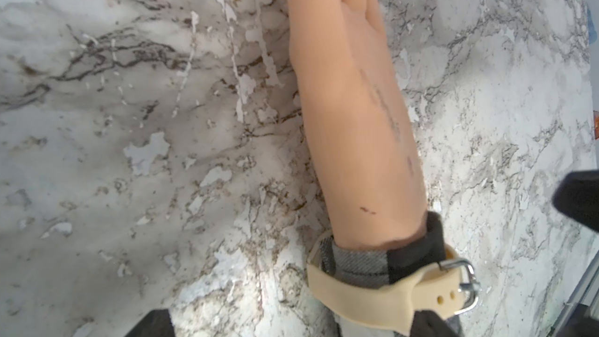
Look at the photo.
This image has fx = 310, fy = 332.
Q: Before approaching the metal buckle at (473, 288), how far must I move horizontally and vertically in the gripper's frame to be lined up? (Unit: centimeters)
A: right by 7.8cm, down by 2.2cm
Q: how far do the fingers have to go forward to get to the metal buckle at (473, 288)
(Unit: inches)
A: 1.2in
